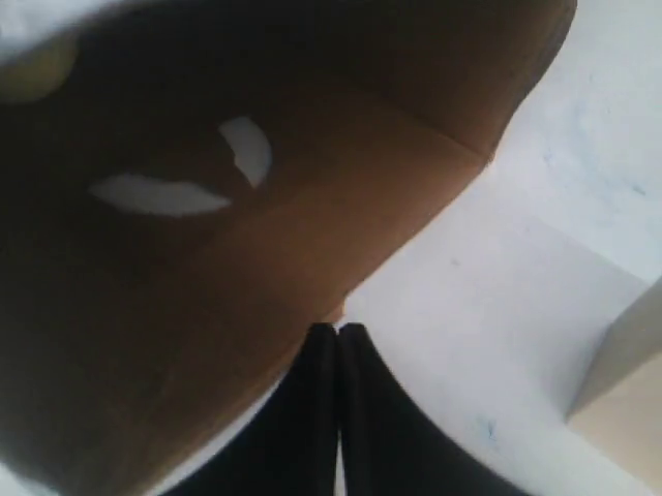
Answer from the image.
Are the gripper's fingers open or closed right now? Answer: Closed, or very nearly so
Camera-to-box located at [260, 279] range? Answer: Approx. 187 mm.
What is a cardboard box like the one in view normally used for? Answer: It is normally used for storing or carrying things.
What's the camera's distance to pixel [308, 166]? Answer: Approx. 237 mm.
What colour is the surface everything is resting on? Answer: White
